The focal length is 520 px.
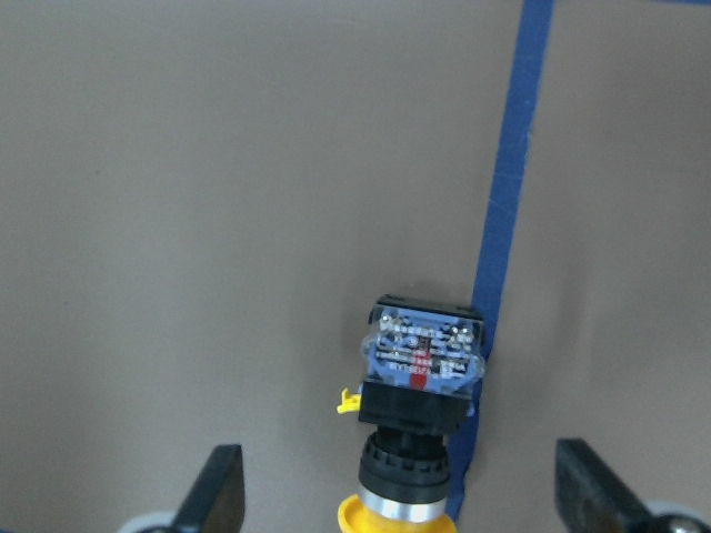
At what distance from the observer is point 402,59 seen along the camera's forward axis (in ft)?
0.566

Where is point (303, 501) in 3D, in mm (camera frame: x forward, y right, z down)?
(192, -20, 87)

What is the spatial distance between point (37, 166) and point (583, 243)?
200 millimetres

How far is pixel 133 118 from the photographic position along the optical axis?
0.187 m

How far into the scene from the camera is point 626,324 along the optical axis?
170mm

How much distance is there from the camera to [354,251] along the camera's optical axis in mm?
181

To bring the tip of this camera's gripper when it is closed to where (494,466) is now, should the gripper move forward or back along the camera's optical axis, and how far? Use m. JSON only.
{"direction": "forward", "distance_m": 0.020}

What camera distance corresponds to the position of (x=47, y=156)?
0.636ft

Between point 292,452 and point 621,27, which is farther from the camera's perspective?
point 292,452

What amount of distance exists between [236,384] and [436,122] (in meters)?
0.118

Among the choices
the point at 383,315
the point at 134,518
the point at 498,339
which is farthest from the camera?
the point at 134,518

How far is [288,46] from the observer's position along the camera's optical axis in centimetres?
17.7

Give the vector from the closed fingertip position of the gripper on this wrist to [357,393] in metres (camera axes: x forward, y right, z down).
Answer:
(0.025, -0.012, -0.013)

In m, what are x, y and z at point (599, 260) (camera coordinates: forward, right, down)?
(0.169, 0.080, -0.003)

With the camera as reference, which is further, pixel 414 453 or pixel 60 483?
pixel 60 483

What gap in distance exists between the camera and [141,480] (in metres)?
0.200

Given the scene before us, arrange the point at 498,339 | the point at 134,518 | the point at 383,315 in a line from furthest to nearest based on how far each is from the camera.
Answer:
the point at 134,518 > the point at 498,339 > the point at 383,315

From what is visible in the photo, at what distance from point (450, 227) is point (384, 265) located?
2.6 centimetres

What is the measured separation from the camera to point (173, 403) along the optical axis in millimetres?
196

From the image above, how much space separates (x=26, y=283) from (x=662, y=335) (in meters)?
0.232

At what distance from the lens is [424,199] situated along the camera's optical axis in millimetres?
176

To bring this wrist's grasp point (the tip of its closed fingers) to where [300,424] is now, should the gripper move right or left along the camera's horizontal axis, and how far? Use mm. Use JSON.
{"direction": "left", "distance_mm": 33}

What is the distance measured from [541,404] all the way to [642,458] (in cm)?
3.8

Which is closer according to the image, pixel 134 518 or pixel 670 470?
pixel 670 470

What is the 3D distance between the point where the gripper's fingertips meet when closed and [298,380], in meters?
0.047

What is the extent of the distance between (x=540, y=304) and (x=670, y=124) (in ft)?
0.229

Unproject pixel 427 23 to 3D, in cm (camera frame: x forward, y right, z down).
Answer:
(17.0, 2.3, -8.1)
